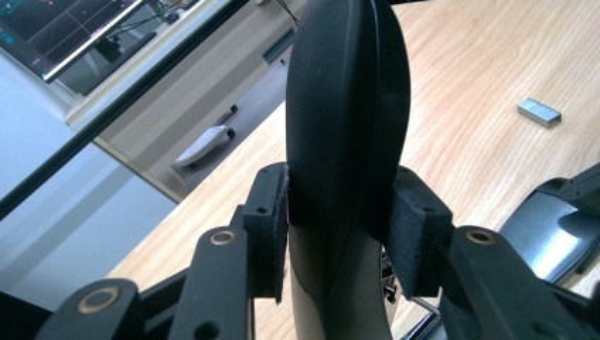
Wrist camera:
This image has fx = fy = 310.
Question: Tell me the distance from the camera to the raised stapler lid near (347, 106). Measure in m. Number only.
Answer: 0.075

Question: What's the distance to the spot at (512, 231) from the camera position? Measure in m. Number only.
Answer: 0.220

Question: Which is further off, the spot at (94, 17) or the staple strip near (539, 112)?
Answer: spot at (94, 17)

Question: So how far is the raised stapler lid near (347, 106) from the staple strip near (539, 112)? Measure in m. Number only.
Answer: 0.286

